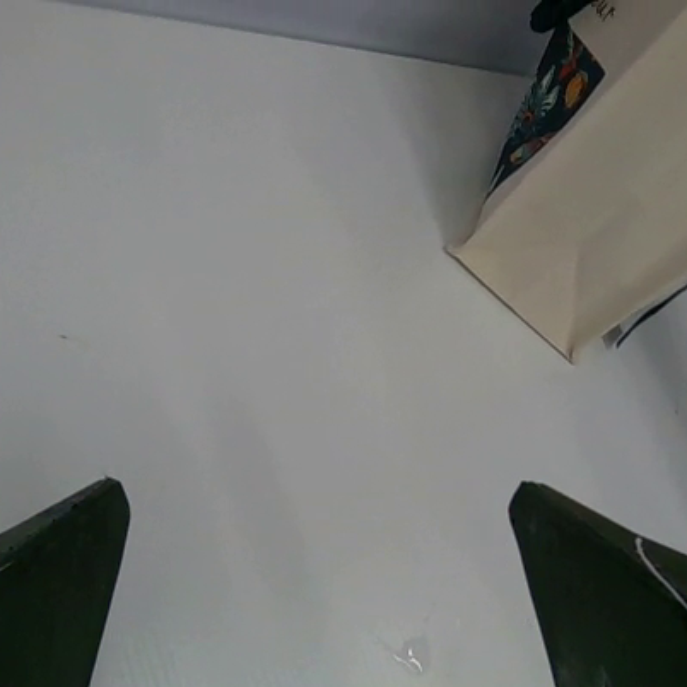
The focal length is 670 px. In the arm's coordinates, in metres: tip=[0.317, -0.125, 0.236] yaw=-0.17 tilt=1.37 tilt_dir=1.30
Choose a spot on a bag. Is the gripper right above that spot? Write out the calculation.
Bag: pixel (677, 120)
Going straight down, the gripper lands at: (127, 644)
Gap right in the picture ≈ 0.274 m
Gap up in the picture ≈ 0.327 m
Picture right, in the arm's axes = (cos(yaw), sin(yaw)) = (cos(-0.17), sin(-0.17)) = (0.986, -0.169)
Picture up, in the arm's axes = (-sin(yaw), cos(yaw)) = (0.169, 0.986)
Move = gap right × picture right + gap up × picture up = 0.274 × (0.986, -0.169) + 0.327 × (0.169, 0.986) = (0.325, 0.276) m
Target = tip + move = (0.317, -0.125) + (0.325, 0.276) = (0.642, 0.151) m
Distance to move = √(0.325² + 0.276²) = 0.426 m
Lined up (within 0.02 m)? 0.426 ≥ 0.02, so no
